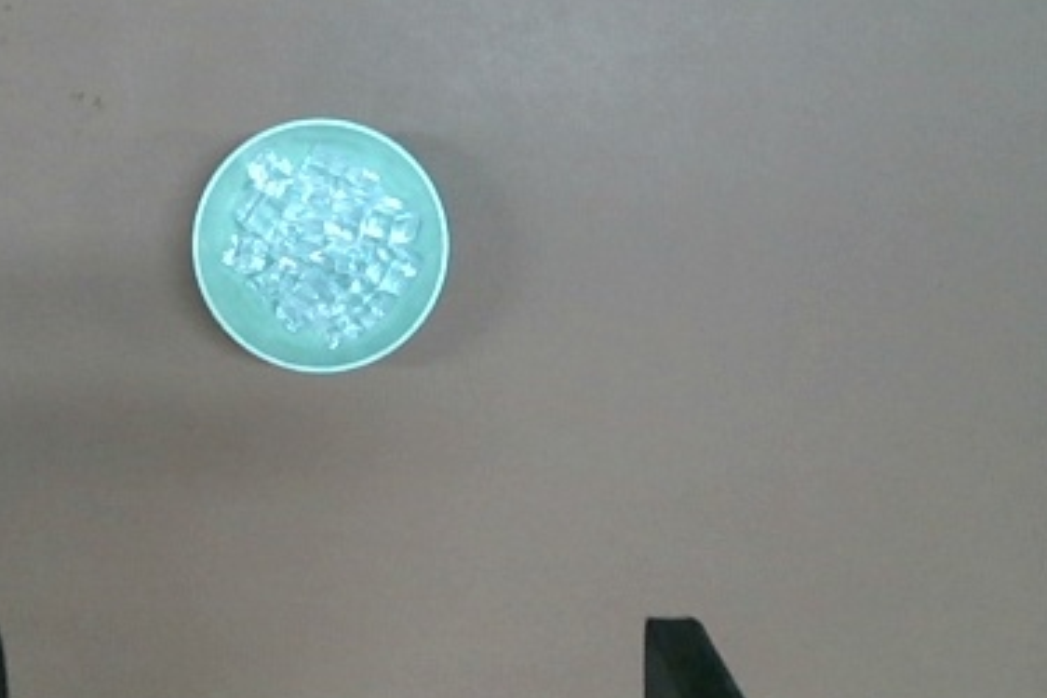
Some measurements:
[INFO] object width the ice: 11.3 cm.
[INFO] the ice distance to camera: 59.9 cm.
